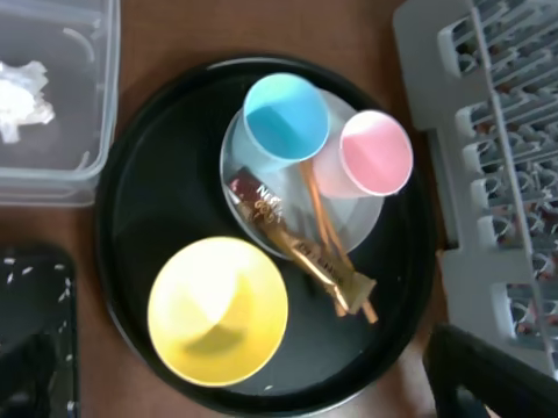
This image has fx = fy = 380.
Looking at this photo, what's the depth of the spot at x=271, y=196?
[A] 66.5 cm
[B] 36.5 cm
B
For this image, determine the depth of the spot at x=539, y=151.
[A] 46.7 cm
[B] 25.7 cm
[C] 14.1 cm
A
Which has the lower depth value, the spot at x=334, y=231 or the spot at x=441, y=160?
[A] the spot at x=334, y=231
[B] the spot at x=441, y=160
A
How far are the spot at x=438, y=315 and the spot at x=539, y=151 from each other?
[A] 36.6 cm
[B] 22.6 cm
B
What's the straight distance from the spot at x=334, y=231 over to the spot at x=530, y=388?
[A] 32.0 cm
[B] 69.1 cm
A
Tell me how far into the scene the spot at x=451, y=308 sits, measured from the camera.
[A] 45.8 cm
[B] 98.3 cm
A
